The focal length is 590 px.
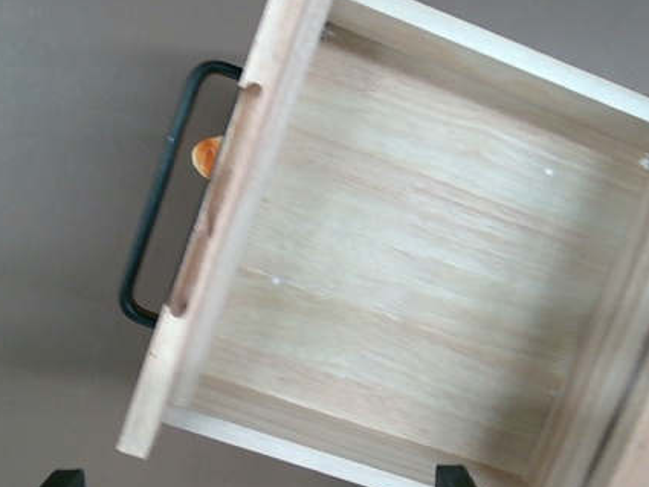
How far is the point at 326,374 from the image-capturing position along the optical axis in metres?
0.443

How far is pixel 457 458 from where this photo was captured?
1.481ft

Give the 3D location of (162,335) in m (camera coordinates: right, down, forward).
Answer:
(-0.090, 0.051, 0.326)

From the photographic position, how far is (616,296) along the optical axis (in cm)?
43.1

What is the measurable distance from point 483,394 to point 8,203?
504 millimetres

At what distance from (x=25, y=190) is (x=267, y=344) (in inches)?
13.66

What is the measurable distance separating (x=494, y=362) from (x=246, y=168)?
9.83 inches

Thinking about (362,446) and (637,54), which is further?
(637,54)

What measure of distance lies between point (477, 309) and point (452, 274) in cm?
3.3

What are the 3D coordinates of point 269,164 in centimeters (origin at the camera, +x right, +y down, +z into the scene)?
(-3.3, -4.7, 35.5)

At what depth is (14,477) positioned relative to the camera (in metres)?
0.646

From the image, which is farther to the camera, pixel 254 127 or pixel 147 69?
pixel 147 69

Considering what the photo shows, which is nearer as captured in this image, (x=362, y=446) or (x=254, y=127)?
(x=254, y=127)

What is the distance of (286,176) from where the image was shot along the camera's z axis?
0.417 m

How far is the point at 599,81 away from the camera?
0.373 m

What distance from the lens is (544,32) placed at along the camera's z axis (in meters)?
0.635

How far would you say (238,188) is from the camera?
32.9 cm
